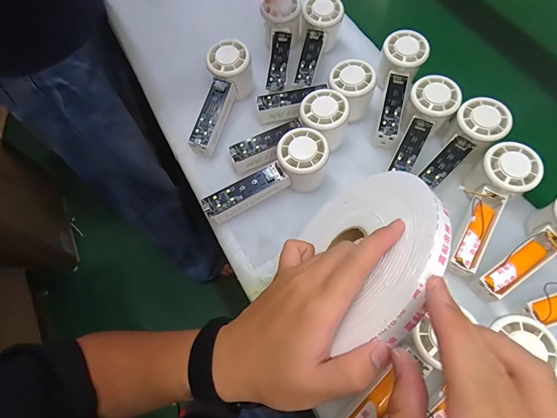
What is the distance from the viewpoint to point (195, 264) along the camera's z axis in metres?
1.035

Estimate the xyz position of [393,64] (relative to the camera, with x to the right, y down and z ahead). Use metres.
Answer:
(0.150, -0.189, 0.424)

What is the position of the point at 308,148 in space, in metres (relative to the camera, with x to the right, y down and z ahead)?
(0.033, -0.067, 0.358)

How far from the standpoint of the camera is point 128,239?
3.552 feet

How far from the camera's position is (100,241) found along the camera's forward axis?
1080 mm

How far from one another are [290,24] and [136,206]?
51.3 centimetres

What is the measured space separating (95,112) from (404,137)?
0.479m

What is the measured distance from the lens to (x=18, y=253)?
886mm

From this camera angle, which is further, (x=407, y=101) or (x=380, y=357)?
(x=407, y=101)

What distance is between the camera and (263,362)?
208 mm

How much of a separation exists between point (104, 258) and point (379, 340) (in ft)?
3.646

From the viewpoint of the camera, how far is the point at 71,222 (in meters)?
1.167

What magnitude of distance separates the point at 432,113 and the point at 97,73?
0.509 m

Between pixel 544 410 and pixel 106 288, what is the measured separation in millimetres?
1233

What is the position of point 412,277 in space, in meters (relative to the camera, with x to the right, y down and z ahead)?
(0.079, 0.040, 0.190)

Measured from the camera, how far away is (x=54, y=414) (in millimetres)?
246

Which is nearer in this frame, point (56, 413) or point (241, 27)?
point (56, 413)

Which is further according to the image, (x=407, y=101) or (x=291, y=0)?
(x=291, y=0)

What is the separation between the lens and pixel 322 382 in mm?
186

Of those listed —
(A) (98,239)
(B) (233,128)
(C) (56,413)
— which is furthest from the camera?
(A) (98,239)

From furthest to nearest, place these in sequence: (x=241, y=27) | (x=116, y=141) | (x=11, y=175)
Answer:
1. (x=11, y=175)
2. (x=241, y=27)
3. (x=116, y=141)

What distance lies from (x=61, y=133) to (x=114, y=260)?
26.90 inches

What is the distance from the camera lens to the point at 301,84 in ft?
1.420
